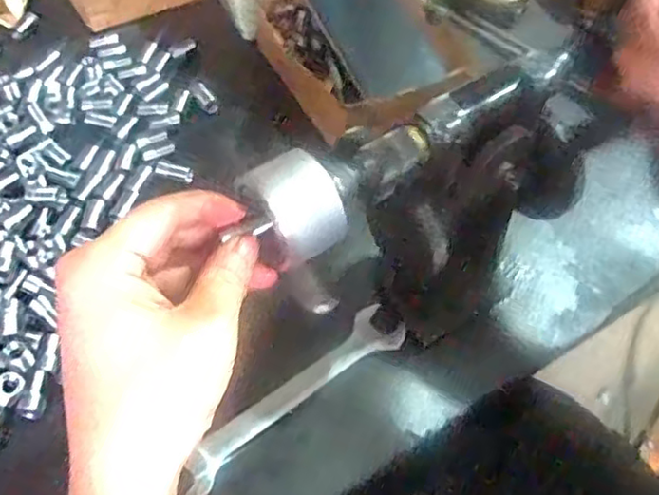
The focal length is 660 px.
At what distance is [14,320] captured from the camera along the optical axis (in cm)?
39.9

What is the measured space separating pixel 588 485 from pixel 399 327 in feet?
0.670

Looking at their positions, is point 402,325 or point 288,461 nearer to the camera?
point 288,461

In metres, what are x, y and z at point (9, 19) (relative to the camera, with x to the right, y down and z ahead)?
(-0.285, -0.203, 0.567)

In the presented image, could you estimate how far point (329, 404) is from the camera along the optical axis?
406mm

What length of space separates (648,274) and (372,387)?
0.232 metres

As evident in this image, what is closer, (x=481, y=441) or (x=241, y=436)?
(x=241, y=436)

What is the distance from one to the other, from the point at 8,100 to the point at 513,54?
0.452 meters

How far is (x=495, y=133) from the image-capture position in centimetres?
35.0

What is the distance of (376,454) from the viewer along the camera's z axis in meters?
0.403

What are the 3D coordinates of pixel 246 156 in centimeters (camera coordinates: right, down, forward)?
(-6.9, -7.5, 53.1)

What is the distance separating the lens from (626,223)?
0.519 metres

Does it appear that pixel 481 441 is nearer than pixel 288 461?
No

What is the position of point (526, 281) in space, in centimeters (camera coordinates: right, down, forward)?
(13.9, 2.4, 47.8)

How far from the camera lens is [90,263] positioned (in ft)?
0.746

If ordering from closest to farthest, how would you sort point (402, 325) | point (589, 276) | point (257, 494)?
point (257, 494) → point (402, 325) → point (589, 276)

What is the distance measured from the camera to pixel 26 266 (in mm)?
429

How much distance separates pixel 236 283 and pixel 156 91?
13.45 inches

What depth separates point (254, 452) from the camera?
1.276 ft

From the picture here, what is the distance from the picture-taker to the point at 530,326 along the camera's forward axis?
1.509 feet

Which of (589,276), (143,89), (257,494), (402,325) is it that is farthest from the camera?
(143,89)

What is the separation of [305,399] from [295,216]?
0.168m

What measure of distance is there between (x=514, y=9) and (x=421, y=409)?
1.368 feet
